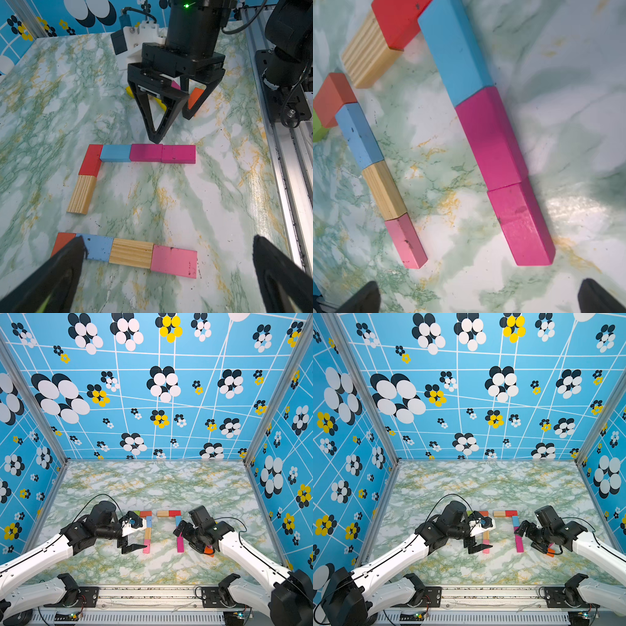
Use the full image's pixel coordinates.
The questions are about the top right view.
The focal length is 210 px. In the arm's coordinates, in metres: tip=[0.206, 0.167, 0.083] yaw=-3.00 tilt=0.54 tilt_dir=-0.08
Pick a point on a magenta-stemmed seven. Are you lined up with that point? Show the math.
Magenta-stemmed seven: at (485, 139)
Where the gripper would land: (518, 226)
Offset right in the picture ≈ -0.026 m
Offset up in the picture ≈ 0.054 m
Picture right, in the arm's axes = (cos(yaw), sin(yaw)) = (cos(-3.00), sin(-3.00)) = (-0.990, -0.141)
Picture up, in the arm's axes = (-sin(yaw), cos(yaw)) = (0.141, -0.990)
Move = offset right * picture right + offset up * picture up = -0.026 * (-0.990, -0.141) + 0.054 * (0.141, -0.990) = (0.033, -0.050) m
New position = tip + move = (0.206, 0.167) + (0.033, -0.050) = (0.239, 0.117) m
Length of the move = sqrt(0.033^2 + (-0.050)^2) = 0.060 m
Lined up (within 0.02 m)? 0.060 >= 0.02, so no
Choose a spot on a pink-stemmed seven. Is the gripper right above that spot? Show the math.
Pink-stemmed seven: at (385, 189)
Where the gripper would land: (518, 226)
Offset right in the picture ≈ -0.146 m
Offset up in the picture ≈ -0.009 m, after correcting for the viewing angle (in raw pixels, the point is above the landing spot)
Picture right, in the arm's axes = (cos(yaw), sin(yaw)) = (cos(-3.00), sin(-3.00)) = (-0.990, -0.141)
Picture up, in the arm's axes = (-sin(yaw), cos(yaw)) = (0.141, -0.990)
Move = offset right * picture right + offset up * picture up = -0.146 * (-0.990, -0.141) + (-0.009) * (0.141, -0.990) = (0.143, 0.029) m
New position = tip + move = (0.206, 0.167) + (0.143, 0.029) = (0.349, 0.196) m
Length of the move = sqrt(0.143^2 + 0.029^2) = 0.146 m
Lined up (within 0.02 m)? 0.146 >= 0.02, so no
